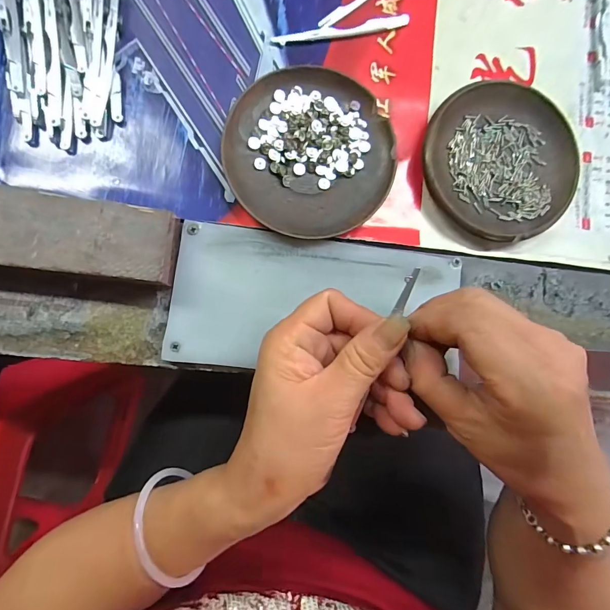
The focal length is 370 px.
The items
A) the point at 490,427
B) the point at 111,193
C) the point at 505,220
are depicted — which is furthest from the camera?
the point at 505,220

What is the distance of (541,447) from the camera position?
0.523 ft

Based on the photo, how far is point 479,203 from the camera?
271mm

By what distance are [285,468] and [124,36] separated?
297mm

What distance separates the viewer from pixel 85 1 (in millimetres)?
242

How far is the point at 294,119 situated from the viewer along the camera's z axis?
9.95 inches

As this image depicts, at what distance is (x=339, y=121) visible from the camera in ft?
0.840

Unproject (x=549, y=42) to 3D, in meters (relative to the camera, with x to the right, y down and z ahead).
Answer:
(0.193, -0.208, 0.293)

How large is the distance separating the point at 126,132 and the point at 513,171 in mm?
279

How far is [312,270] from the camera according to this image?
25.0cm

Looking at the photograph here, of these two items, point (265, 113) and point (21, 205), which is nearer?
point (21, 205)

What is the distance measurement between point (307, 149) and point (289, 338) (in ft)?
0.455

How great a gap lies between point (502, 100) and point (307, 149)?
0.492 feet

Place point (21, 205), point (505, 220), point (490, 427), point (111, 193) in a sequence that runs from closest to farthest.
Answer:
1. point (490, 427)
2. point (21, 205)
3. point (111, 193)
4. point (505, 220)

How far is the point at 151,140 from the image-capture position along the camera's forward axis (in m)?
0.253

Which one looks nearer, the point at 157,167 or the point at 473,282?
the point at 157,167

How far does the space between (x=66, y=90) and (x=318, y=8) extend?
187mm

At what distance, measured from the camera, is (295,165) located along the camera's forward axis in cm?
25.5

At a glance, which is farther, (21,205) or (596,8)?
(596,8)

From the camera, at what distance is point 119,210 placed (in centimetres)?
22.0

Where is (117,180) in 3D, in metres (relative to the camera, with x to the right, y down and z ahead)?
(-0.127, -0.084, 0.248)

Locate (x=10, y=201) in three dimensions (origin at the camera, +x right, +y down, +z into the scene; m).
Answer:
(-0.171, -0.061, 0.212)

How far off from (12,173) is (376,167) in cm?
24.3
